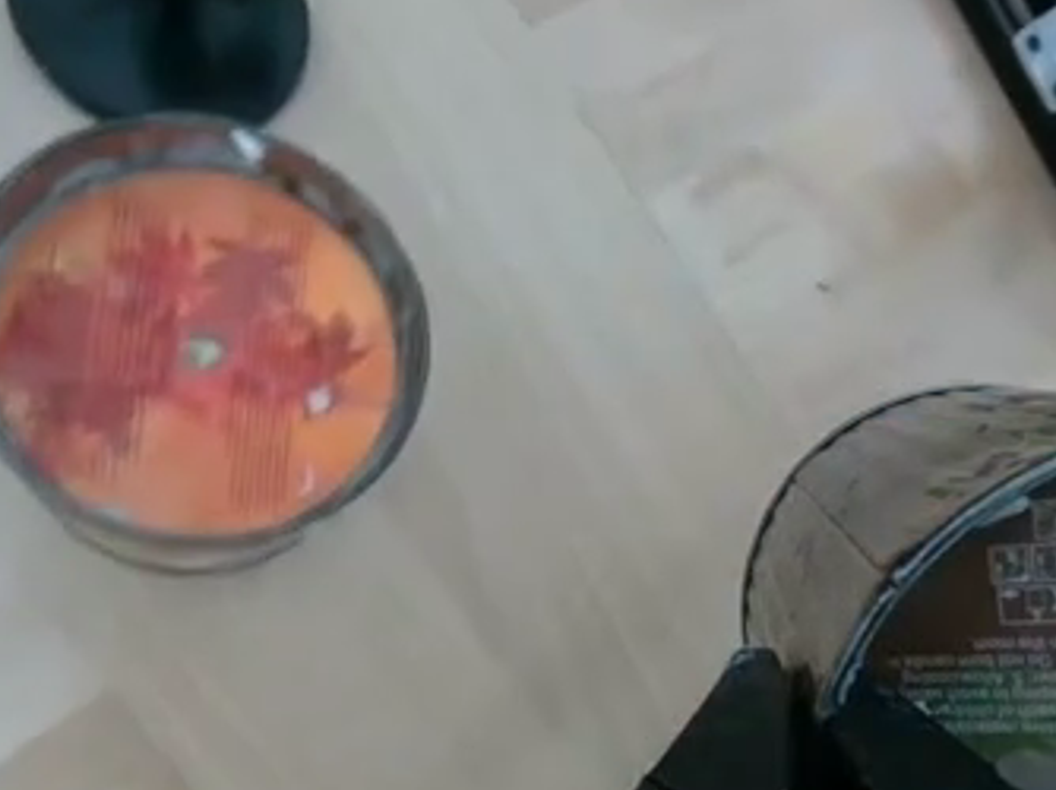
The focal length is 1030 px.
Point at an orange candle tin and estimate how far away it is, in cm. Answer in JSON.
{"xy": [188, 339], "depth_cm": 18.9}
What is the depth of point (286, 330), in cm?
19.5
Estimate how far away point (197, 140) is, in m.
0.185
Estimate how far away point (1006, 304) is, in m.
0.584
